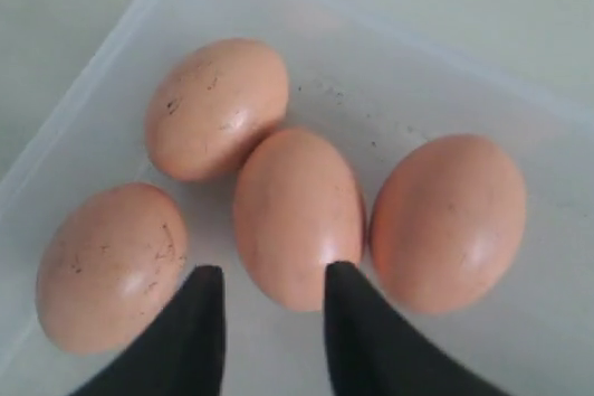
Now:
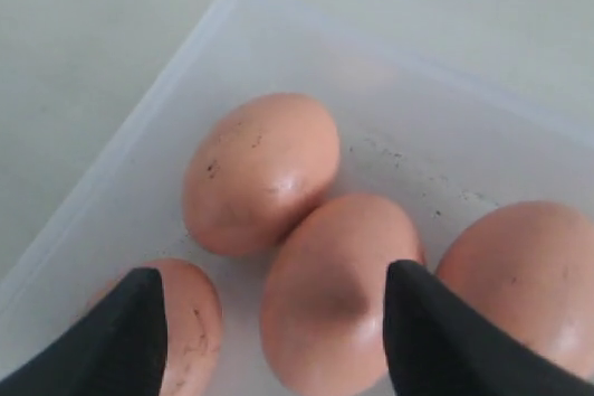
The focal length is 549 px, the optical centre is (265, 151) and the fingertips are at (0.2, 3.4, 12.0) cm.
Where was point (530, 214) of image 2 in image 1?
[453, 148]
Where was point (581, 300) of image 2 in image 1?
[493, 219]
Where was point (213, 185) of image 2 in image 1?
[173, 121]
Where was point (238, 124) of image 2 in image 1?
[196, 66]
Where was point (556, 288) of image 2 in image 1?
[474, 210]
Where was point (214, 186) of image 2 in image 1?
[174, 122]
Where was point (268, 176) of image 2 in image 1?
[222, 115]
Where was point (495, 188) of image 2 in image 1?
[424, 122]
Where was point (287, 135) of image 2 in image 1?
[240, 79]
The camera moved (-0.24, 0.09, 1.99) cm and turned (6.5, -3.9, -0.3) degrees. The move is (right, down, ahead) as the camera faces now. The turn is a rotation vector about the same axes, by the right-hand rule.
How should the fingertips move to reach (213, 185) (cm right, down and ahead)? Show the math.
In image 1: (173, 121)
Lens distortion: small
Without the rotation = (173, 121) rotated by (-6.5, 3.9, 0.3) degrees = (211, 183)
Parallax in x = 211 − 213 = -2 px, too small to triangulate
Depth by eye ≈ 15.6 cm
Right of the camera = (x − centre x) × depth / focal length = (213 − 265) × 15.6 / 549 = -1.5 cm
Down from the camera = (y − centre y) × depth / focal length = (185 − 151) × 15.6 / 549 = 1.0 cm
Offset = (right, down, depth) − fingertips = (-1.5, 1.0, 15.6) − (0.2, 3.4, 12.0) = (-1.7, -2.4, 3.6) cm
Between the fingers? no
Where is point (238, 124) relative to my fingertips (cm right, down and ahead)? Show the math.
In image 1: (196, 66)
Lens distortion: small
Without the rotation = (196, 66) rotated by (-6.5, 3.9, 0.3) degrees = (235, 129)
Parallax in y = 129 − 124 = 5 px, too small to triangulate
Depth by eye ≈ 16.2 cm
Right of the camera = (x − centre x) × depth / focal length = (238 − 265) × 16.2 / 549 = -0.8 cm
Down from the camera = (y − centre y) × depth / focal length = (124 − 151) × 16.2 / 549 = -0.8 cm
Offset = (right, down, depth) − fingertips = (-0.8, -0.8, 16.2) − (0.2, 3.4, 12.0) = (-1.0, -4.2, 4.2) cm
Between the fingers? no
